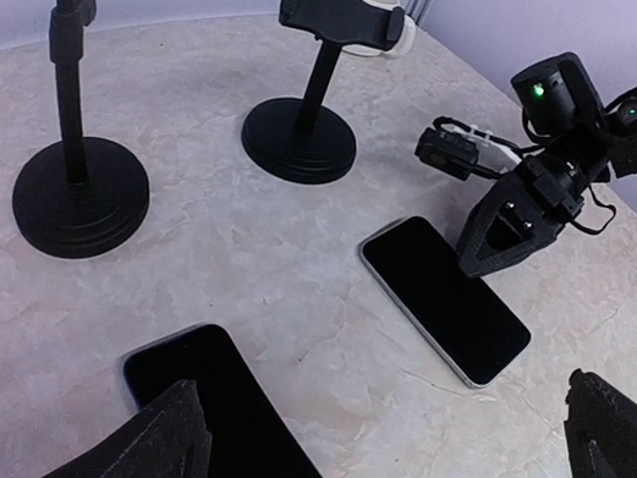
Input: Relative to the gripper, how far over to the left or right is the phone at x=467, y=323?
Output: Right by 0.068 m
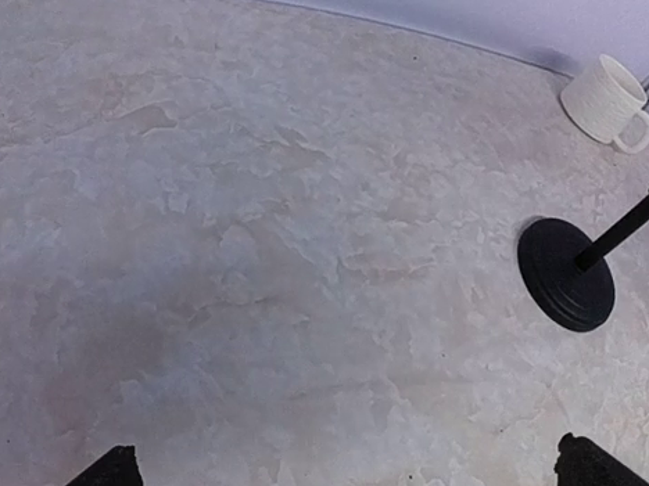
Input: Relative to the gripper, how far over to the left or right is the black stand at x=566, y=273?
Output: Right by 0.192 m
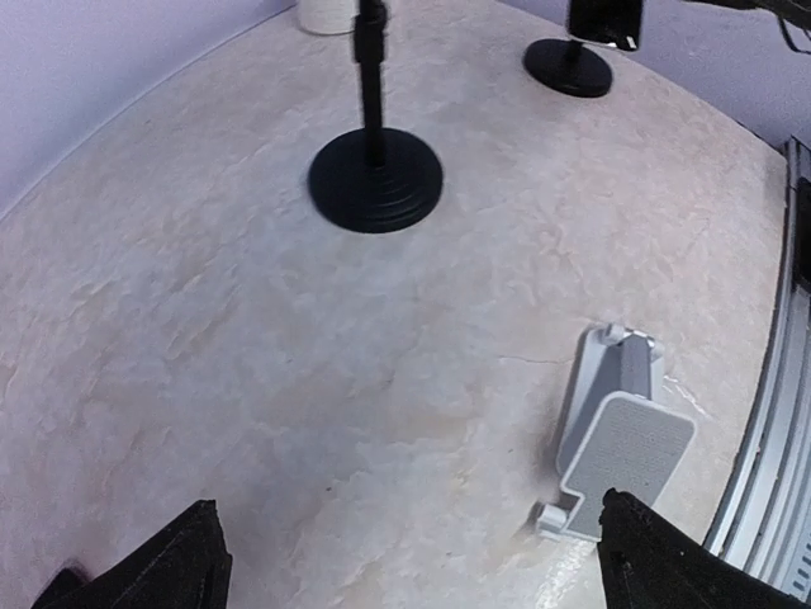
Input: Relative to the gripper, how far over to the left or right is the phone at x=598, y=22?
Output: Right by 0.168 m
